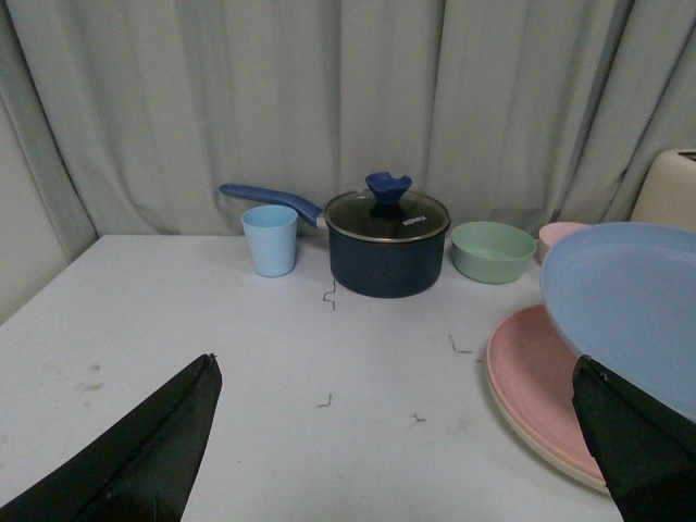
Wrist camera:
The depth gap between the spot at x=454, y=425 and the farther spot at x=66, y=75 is 15.8 centimetres.
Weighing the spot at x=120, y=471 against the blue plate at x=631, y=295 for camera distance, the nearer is the spot at x=120, y=471.
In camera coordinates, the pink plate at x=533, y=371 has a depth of 44.5 centimetres.
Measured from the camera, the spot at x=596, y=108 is 58.7 centimetres away.
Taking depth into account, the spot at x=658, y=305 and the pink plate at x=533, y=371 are 12.9 centimetres apart.
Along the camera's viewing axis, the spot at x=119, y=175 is 64.9 centimetres out.
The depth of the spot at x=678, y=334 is 36.0 centimetres.
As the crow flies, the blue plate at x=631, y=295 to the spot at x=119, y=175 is 67.5 centimetres.
